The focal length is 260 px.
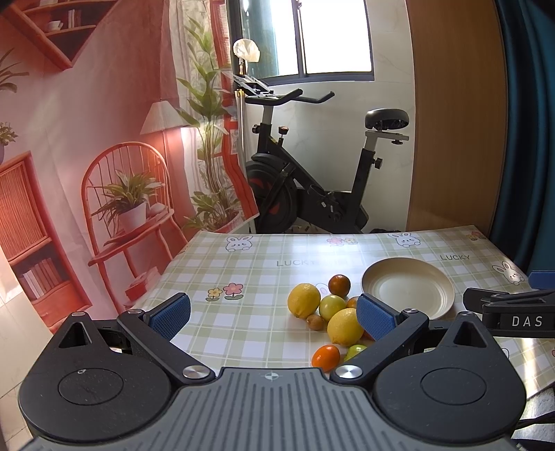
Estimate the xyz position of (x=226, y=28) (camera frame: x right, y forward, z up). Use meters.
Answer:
(-0.236, 1.020, 1.075)

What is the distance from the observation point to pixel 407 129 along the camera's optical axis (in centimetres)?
114.7

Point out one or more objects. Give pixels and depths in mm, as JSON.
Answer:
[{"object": "empty cream plate", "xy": [408, 291], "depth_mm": 458}]

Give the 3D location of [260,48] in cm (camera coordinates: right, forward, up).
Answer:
(-8.0, 148.7, 131.0)

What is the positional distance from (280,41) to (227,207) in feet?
3.959

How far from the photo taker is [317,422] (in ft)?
0.142

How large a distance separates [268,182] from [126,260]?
0.872 metres

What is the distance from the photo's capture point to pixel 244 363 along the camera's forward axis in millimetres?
365

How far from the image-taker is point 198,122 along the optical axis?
42.41 inches

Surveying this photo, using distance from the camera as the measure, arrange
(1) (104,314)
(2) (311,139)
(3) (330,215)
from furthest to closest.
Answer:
(2) (311,139), (3) (330,215), (1) (104,314)

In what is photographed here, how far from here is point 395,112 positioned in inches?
33.87

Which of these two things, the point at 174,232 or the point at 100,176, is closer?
the point at 100,176

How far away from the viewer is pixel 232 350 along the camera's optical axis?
15.24 inches

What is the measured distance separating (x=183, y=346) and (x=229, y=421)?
1.347 ft

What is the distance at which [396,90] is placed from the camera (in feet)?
3.584

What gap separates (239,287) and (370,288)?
0.269 m

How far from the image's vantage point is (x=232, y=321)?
0.449 m

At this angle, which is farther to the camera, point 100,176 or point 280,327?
point 100,176
